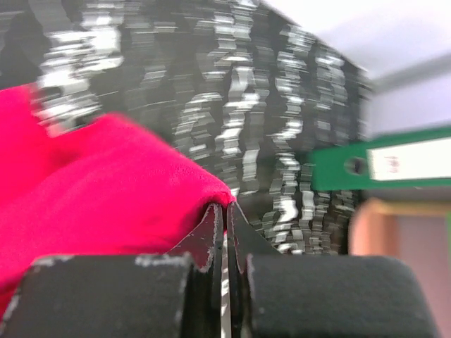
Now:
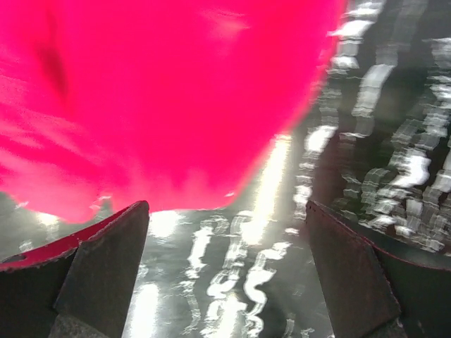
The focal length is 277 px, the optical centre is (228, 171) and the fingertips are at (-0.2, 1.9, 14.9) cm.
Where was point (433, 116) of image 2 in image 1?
[286, 175]
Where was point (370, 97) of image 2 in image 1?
[251, 168]
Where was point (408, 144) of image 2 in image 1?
[280, 193]
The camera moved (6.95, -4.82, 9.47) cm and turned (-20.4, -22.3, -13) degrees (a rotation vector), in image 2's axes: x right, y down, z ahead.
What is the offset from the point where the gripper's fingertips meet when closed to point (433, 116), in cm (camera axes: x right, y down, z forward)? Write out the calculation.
In image 1: (286, 175)
Lens distortion: small
Without the rotation = (286, 175) rotated by (20.4, 22.3, 13) degrees = (433, 94)
Shift in y = 94 - 116 = -22 px
Pixels from centre = 94 - 171 = -77 px
Depth = (focal length · move down - pixels from centre · move ahead) / shift = (277 · (-4.82) - (-77) · 9.47) / (-22) = (-1335.14 - (-729.19)) / (-22) = -605.95 / (-22) = 27.5 cm
Right of the camera ≈ 20.7 cm
Down from the camera ≈ -5.6 cm
From the fingertips = (right, down, depth) - fingertips = (20.7, -5.6, 27.5) - (-0.2, 1.9, 14.9) = (20.9, -7.5, 12.6) cm
Between the fingers? no
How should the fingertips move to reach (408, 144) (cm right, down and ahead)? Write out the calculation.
In image 1: (280, 193)
Lens distortion: small
Without the rotation = (280, 193) rotated by (20.4, 22.3, 13) degrees = (416, 115)
Shift in y = 115 - 144 = -29 px
Pixels from centre = 115 - 171 = -56 px
Depth = (focal length · move down - pixels from centre · move ahead) / shift = (277 · (-4.82) - (-56) · 9.47) / (-29) = (-1335.14 - (-530.32)) / (-29) = -804.82 / (-29) = 27.8 cm
Right of the camera ≈ 18.3 cm
Down from the camera ≈ -2.8 cm
From the fingertips = (right, down, depth) - fingertips = (18.3, -2.8, 27.8) - (-0.2, 1.9, 14.9) = (18.5, -4.7, 12.9) cm
Between the fingers? no
